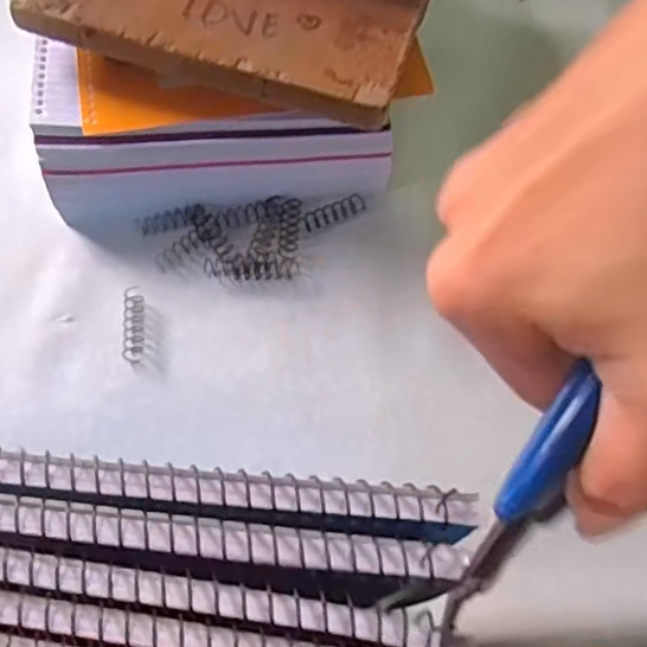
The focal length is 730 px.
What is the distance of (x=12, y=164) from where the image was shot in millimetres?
440

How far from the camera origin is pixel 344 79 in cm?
37.6

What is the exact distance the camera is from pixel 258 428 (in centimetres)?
39.7

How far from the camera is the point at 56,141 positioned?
38.2cm

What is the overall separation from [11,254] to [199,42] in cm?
16.4

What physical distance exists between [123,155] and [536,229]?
0.998 feet

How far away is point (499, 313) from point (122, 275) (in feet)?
0.996

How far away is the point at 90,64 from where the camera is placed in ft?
1.317

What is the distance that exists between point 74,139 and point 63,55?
0.055 metres

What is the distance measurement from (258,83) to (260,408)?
0.560 ft

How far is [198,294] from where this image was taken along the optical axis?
0.418m

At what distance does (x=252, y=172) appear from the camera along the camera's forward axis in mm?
430

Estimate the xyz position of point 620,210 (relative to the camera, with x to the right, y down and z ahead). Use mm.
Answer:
(47, -18, 131)

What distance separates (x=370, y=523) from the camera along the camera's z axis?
0.188m

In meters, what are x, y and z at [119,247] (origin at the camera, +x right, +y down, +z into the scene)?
(-0.125, -0.045, 0.418)

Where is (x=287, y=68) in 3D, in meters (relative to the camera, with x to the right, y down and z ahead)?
(-0.023, -0.129, 0.374)

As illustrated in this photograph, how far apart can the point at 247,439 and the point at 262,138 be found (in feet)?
0.536

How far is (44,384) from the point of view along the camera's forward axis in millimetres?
380
